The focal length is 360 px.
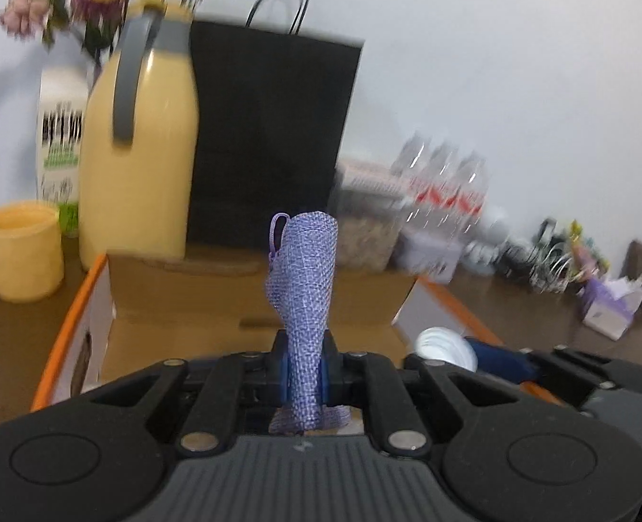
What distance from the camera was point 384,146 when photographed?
611 mm

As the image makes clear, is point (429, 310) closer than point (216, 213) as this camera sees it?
Yes

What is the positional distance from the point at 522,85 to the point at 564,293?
47.2 cm

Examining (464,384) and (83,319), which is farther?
(83,319)

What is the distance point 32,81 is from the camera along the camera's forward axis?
429 mm

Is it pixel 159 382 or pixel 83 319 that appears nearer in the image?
pixel 159 382

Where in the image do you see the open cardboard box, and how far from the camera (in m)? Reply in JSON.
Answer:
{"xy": [255, 308], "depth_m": 0.345}

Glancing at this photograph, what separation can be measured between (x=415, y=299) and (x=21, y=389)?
15.49 inches

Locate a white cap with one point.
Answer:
(447,349)

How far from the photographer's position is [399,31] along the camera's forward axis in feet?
1.708

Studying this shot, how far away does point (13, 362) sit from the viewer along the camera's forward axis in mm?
203

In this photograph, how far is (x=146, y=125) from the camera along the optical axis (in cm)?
30.0

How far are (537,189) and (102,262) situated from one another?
831 millimetres

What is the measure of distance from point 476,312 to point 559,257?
1.198 feet

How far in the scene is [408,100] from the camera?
57.9 cm

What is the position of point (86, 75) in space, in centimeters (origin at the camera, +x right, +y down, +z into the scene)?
(-32.5, -25.7, 36.4)

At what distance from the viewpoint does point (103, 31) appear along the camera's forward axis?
1.140 feet

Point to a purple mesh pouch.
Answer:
[305, 284]

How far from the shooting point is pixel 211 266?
0.312 metres

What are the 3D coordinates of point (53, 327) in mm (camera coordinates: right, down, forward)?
(-247, 65, 258)
